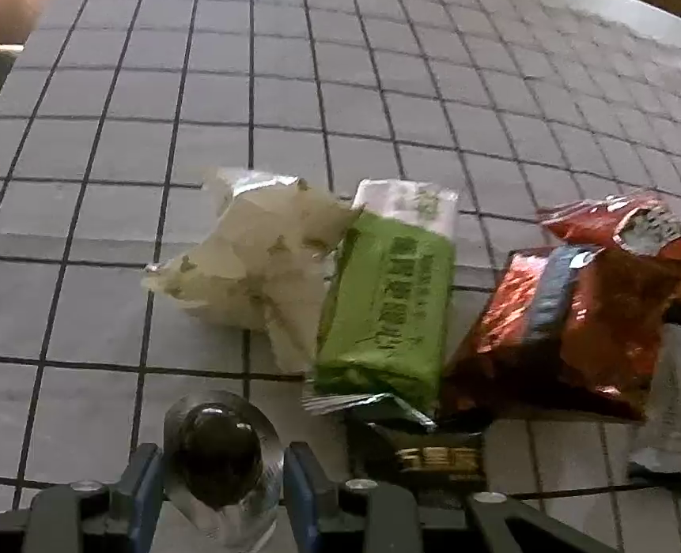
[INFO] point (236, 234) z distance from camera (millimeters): 203
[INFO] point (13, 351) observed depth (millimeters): 200
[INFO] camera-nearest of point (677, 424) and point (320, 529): point (320, 529)
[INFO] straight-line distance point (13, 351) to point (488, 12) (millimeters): 443
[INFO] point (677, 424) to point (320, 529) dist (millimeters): 201
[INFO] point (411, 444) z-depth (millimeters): 188
